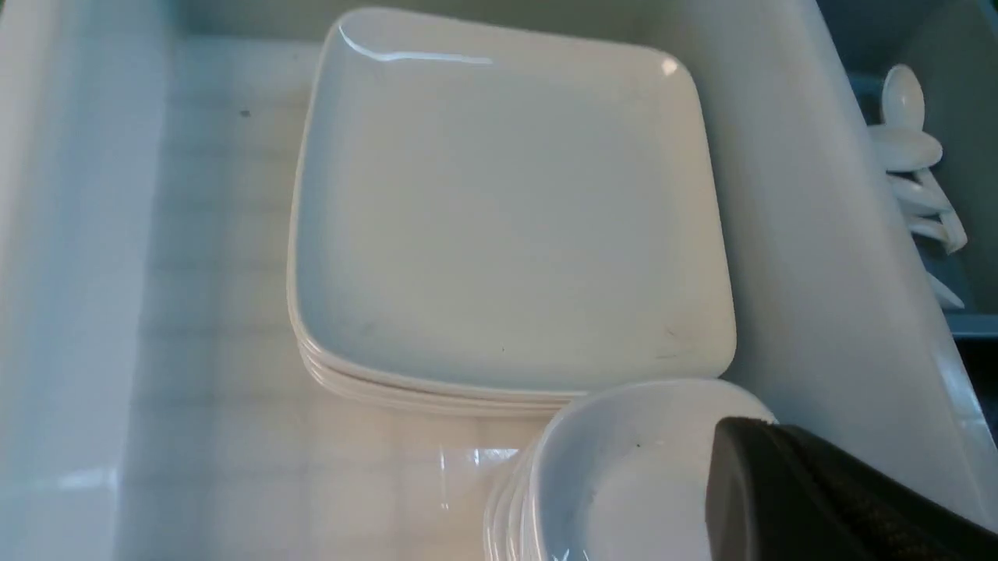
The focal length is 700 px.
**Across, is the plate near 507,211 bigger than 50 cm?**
no

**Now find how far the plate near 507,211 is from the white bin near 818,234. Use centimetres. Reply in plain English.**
The actual distance between the white bin near 818,234 and the plate near 507,211 is close to 16.6 cm.

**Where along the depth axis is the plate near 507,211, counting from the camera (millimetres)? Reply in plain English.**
Along the camera's viewing axis, the plate near 507,211 is 398 mm out.

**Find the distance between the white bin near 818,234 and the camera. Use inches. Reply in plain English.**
The distance between the lens and the white bin near 818,234 is 14.6 in.

